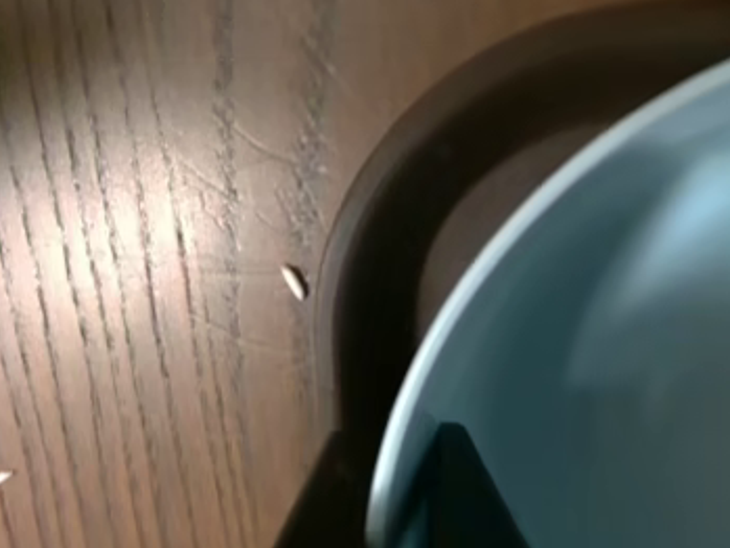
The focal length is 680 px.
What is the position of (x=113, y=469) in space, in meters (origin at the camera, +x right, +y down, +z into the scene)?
(-0.049, 0.038, 0.138)

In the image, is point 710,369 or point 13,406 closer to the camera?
point 710,369

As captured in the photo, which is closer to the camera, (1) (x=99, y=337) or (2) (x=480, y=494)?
(2) (x=480, y=494)

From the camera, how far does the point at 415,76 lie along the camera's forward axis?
0.108 metres

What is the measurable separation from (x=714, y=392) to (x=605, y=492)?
2.4 cm

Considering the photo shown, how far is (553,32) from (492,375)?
0.055 m

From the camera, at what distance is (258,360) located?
126 millimetres

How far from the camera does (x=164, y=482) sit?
137 millimetres

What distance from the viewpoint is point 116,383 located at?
0.134m

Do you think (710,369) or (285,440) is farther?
(285,440)

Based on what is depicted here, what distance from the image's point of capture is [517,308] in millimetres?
107

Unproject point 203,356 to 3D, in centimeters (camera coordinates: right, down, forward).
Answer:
(-2.9, 1.5, 12.8)

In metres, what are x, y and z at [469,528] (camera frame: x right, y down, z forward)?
(0.011, 0.026, 0.070)

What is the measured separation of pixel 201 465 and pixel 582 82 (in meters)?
0.098

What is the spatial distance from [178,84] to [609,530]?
0.105 metres

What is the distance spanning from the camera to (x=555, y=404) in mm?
111

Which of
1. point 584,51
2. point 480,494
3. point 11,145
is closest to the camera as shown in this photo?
point 480,494

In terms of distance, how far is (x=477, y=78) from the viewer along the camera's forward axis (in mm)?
106

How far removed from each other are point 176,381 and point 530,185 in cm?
7.4

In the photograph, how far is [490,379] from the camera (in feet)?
0.358

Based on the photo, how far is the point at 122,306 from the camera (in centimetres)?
12.9

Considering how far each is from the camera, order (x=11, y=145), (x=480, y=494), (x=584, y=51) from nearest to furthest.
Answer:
(x=480, y=494), (x=584, y=51), (x=11, y=145)

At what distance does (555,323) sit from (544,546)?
0.039m
